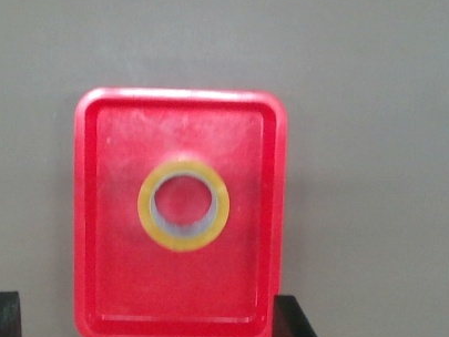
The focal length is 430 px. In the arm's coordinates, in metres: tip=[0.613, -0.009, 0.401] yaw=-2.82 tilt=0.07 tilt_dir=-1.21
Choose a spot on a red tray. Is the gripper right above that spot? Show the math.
Red tray: at (165, 277)
Where the gripper would land: (169, 180)
Offset right in the image ≈ -0.007 m
Offset up in the image ≈ -0.132 m
Image right, in the arm's axes = (cos(yaw), sin(yaw)) = (cos(-2.82), sin(-2.82)) = (-0.949, -0.316)
Image up, in the arm's axes = (-sin(yaw), cos(yaw)) = (0.316, -0.949)
Move = offset right × image right + offset up × image up = -0.007 × (-0.949, -0.316) + (-0.132) × (0.316, -0.949) = (-0.035, 0.127) m
Target = tip + move = (0.613, -0.009) + (-0.035, 0.127) = (0.578, 0.118) m
Distance to move = √((-0.035)² + 0.127²) = 0.132 m
Lined up (within 0.02 m)? 0.132 ≥ 0.02, so no
